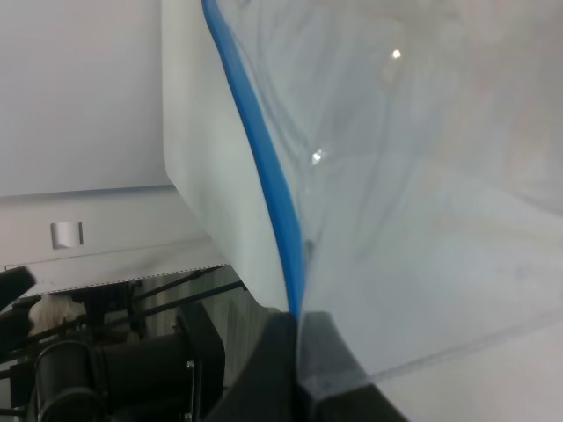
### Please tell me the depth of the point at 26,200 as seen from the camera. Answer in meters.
That's 1.152 m.

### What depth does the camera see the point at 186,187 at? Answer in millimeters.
Roughly 697 mm.

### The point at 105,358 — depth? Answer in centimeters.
53.0 cm from the camera.

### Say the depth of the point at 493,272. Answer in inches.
Close to 10.5 in.

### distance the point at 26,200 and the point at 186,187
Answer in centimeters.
About 62.0 cm, straight-line.

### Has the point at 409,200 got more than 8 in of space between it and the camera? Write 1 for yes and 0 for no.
1

